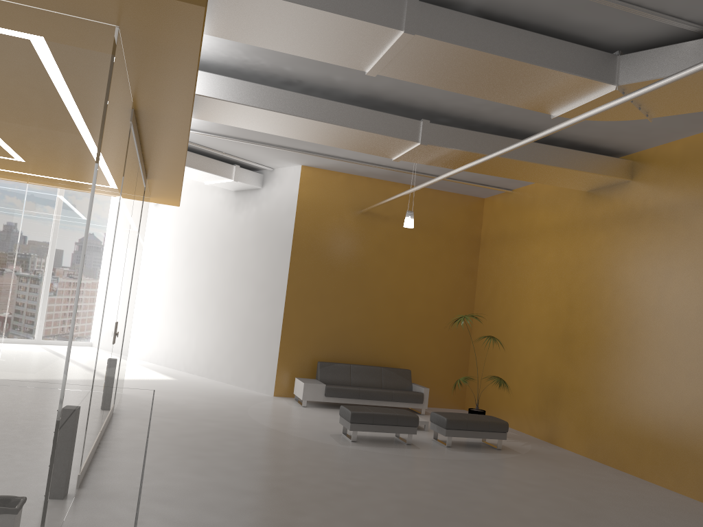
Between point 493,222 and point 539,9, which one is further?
point 493,222

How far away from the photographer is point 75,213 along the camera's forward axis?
3586 millimetres

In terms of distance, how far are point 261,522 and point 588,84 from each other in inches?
191

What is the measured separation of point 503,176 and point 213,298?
23.2 ft

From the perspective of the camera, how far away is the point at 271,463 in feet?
21.7

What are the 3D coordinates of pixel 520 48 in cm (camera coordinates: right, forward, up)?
(150, 542, 192)

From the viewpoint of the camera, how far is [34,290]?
3502mm

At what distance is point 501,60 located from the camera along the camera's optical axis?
5444mm

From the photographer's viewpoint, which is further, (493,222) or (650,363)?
(493,222)

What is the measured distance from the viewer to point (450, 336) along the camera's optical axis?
12.7m

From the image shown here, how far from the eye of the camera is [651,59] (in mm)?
5524

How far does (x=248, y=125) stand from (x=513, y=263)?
599 cm

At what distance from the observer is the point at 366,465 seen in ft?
23.0

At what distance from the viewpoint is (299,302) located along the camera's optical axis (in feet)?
38.7

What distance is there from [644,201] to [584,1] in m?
4.33

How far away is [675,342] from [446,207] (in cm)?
593

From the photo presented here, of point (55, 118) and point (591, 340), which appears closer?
point (55, 118)

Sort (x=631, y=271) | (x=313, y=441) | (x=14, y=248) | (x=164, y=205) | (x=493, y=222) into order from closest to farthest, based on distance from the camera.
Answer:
(x=14, y=248)
(x=313, y=441)
(x=631, y=271)
(x=493, y=222)
(x=164, y=205)

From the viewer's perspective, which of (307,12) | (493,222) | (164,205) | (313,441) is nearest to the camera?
(307,12)

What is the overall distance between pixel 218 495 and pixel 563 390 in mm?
6295

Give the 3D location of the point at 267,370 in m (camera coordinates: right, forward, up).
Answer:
(-1.63, 11.79, -2.07)

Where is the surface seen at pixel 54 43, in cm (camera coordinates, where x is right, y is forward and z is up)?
(-175, 360, 130)

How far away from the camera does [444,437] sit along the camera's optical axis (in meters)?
9.32
